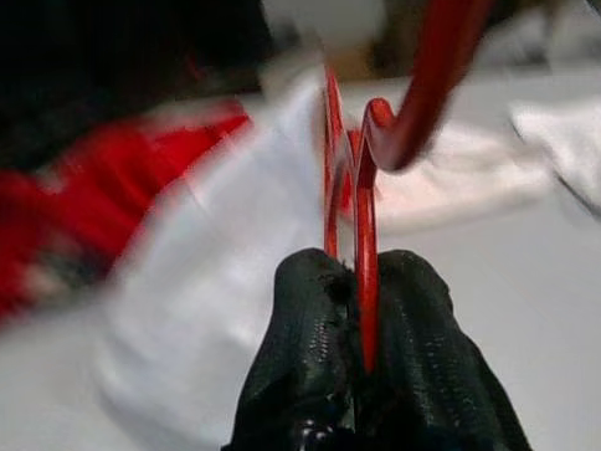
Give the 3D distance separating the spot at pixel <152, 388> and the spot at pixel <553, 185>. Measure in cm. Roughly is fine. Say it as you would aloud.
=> thirty-three centimetres
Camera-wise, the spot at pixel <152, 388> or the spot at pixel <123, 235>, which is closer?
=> the spot at pixel <152, 388>
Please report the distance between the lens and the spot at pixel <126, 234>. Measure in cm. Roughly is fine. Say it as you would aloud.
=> thirty-nine centimetres
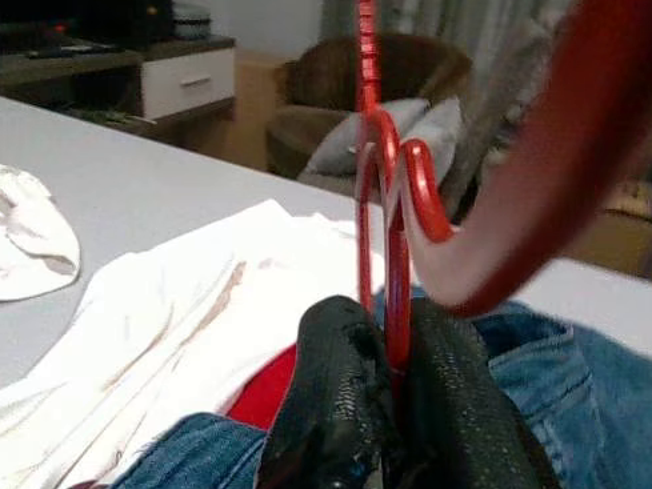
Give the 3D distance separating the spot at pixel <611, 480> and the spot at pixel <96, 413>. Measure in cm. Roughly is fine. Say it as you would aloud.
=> twenty-six centimetres
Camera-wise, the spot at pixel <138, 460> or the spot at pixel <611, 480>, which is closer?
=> the spot at pixel <138, 460>
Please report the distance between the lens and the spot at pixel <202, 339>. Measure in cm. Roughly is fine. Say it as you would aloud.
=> thirty-seven centimetres
